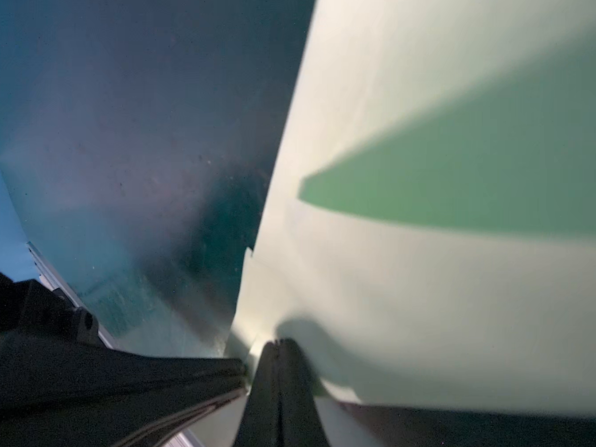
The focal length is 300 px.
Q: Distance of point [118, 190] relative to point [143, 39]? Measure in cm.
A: 8.3
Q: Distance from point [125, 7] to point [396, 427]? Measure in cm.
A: 13.2
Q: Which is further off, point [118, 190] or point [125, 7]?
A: point [118, 190]
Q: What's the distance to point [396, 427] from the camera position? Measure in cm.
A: 8.2
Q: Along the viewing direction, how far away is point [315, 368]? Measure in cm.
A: 9.3
